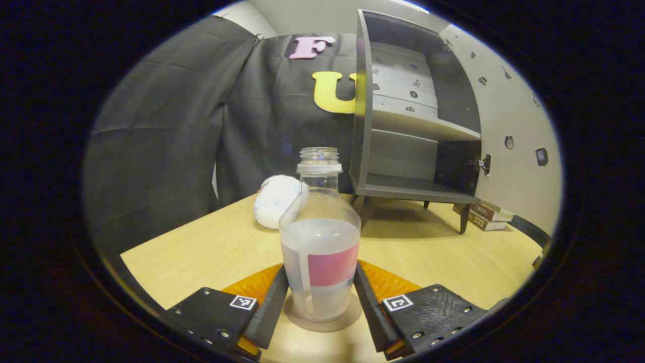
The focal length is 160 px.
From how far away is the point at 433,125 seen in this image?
0.321 meters

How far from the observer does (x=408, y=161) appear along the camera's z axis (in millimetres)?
571

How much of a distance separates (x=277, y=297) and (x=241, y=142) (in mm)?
929

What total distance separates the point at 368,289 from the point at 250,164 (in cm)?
91.3

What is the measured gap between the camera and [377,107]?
1.022 feet

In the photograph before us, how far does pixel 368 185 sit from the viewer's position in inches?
14.64

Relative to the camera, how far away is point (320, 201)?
0.106 metres

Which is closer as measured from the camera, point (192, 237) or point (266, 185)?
point (192, 237)

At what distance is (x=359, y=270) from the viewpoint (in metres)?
0.114

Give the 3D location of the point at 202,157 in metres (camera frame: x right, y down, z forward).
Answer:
(-0.651, -0.164, 0.702)

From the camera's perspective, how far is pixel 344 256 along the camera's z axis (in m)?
0.096

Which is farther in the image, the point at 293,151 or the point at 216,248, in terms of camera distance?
the point at 293,151

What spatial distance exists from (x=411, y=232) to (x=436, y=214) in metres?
0.245

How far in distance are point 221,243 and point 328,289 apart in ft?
0.993

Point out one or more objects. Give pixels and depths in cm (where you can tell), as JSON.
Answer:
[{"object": "round coaster", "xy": [324, 326]}, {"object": "cabinet", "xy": [410, 115], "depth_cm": 30.4}, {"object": "table", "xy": [211, 247], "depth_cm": 26.4}, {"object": "bottle", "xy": [320, 237], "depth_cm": 9.2}]

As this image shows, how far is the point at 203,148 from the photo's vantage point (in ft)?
2.291

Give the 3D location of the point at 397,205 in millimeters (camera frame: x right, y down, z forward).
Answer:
(324, 107, 619)

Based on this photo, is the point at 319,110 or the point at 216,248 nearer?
the point at 216,248
